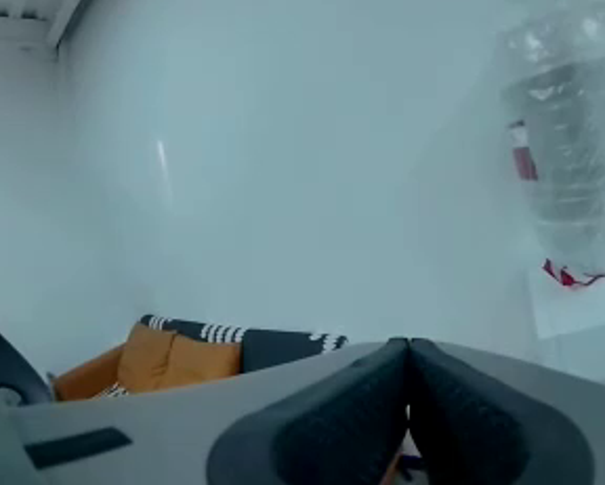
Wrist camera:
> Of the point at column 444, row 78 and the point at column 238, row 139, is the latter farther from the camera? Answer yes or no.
yes
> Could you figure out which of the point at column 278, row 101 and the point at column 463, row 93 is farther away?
point at column 278, row 101
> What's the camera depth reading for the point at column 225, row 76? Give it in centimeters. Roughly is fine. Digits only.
106
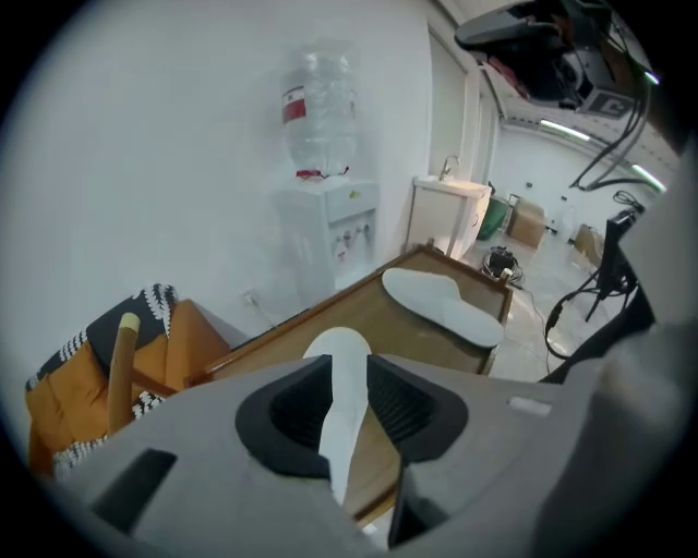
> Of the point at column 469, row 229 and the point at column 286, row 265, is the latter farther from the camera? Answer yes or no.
no
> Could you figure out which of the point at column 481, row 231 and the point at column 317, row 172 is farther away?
point at column 481, row 231
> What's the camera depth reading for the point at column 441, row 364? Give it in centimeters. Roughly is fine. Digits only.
23
